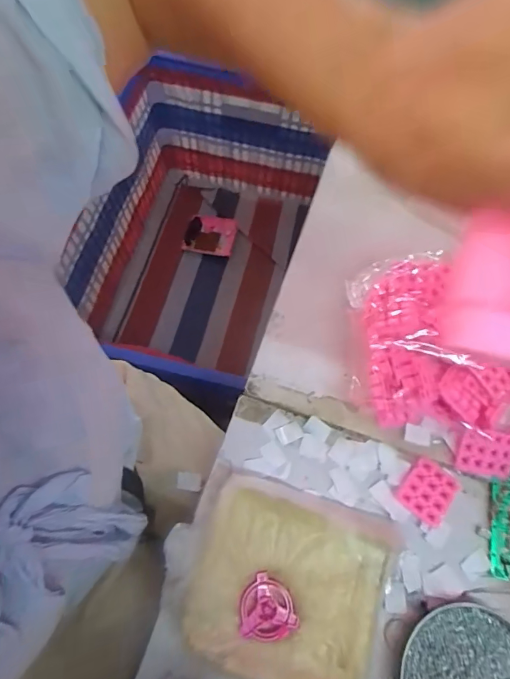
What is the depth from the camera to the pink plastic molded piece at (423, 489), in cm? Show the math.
Edges: (450, 471), (418, 521)
True size across the line of sight ≈ 6.5 cm
Apparent size = √((450 - 418)² + (521 - 471)²) = 59 px
Focal length ≈ 410 px
Depth = focal length × true size / apparent size = 410 × 6.5 / 59 = 45.2 cm
